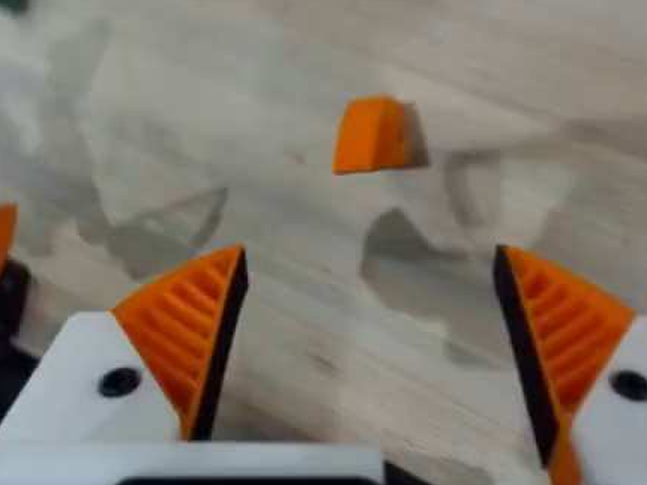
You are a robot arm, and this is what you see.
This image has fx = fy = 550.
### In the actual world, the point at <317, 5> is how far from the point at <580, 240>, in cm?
21.3 cm.

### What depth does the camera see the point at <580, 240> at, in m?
0.308 m.

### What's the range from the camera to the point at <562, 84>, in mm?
298 mm.

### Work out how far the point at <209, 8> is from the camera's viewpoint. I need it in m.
0.363 m.

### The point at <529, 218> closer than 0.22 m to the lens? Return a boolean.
False

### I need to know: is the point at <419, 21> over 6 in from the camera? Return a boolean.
True

